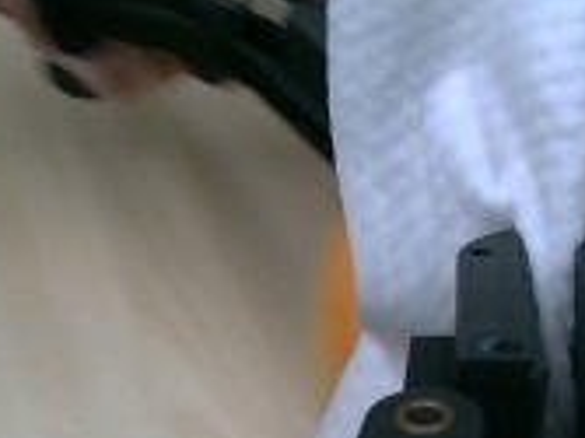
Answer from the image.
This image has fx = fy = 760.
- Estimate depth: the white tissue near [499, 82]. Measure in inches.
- About 4.3 inches
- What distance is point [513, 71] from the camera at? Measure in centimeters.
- About 10.7 centimeters
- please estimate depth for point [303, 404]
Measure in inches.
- About 8.0 inches
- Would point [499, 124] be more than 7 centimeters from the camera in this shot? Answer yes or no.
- Yes
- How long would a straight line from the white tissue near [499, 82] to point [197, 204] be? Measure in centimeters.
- About 15.9 centimeters
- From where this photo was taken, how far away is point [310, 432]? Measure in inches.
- About 7.8 inches
